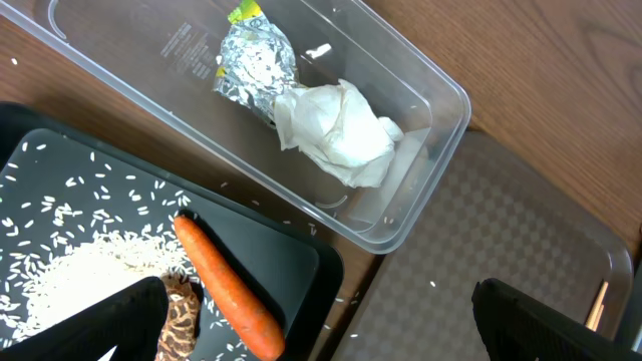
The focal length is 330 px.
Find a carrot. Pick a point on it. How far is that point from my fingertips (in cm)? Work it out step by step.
Where the fingertips would meet: at (319, 295), depth ≈ 9.5 cm
Carrot: at (253, 322), depth ≈ 25.3 cm
Forward = object depth - fingertip depth = 25.3 - 9.5 = 15.8 cm
Right of the fingertips ≈ -5.4 cm
Down from the fingertips ≈ 7.7 cm
Straight-line distance = √(forward² + right² + down²) = √(15.8² + (-5.4)² + 7.7²) = 18.4 cm
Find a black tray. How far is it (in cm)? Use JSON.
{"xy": [288, 266], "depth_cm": 28.8}
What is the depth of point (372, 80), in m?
0.271
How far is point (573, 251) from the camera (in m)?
0.376
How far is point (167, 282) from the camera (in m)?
0.258
